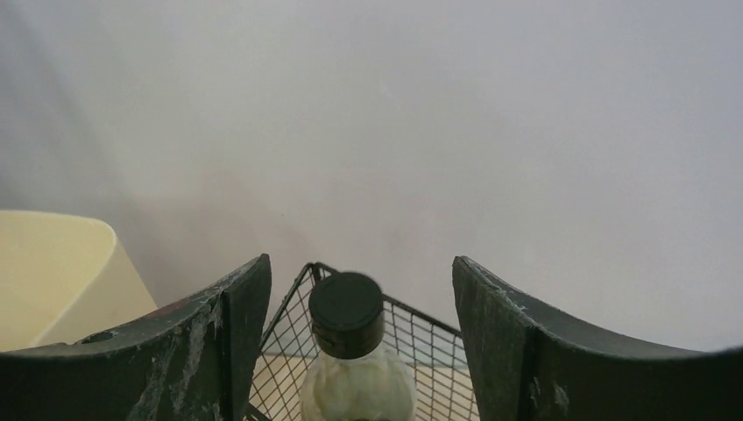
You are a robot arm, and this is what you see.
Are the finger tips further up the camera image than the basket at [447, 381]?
Yes.
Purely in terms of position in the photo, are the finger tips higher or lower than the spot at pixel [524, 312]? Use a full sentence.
The finger tips are higher in the photo.
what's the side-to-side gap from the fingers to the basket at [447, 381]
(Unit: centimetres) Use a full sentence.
The sideways correction needed to align the end effector with the basket at [447, 381] is 8.7 centimetres to the right.
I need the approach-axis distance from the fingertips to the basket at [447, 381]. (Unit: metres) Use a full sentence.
The forward distance from the fingertips along the gripper's axis to the basket at [447, 381] is 0.046 metres.
